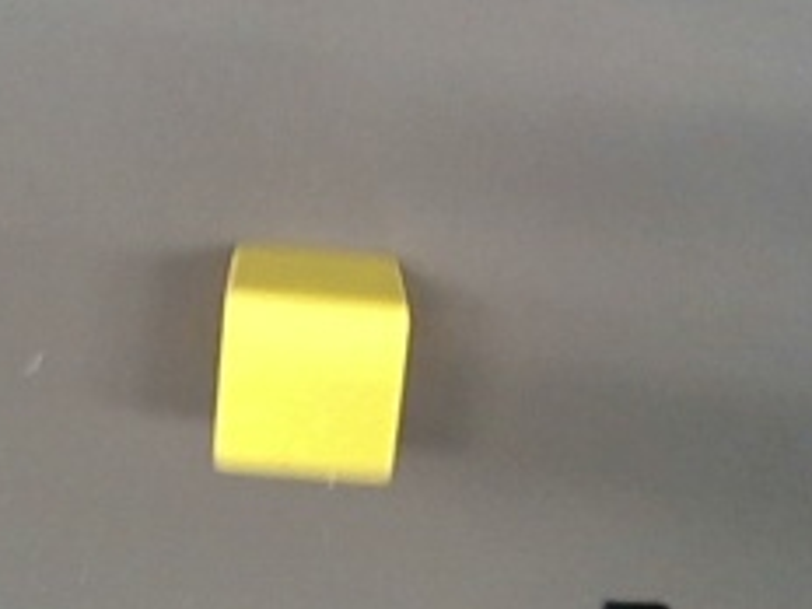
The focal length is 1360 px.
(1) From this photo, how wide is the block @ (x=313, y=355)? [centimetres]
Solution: About 4.9 cm.
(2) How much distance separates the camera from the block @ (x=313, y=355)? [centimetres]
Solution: About 36.7 cm.
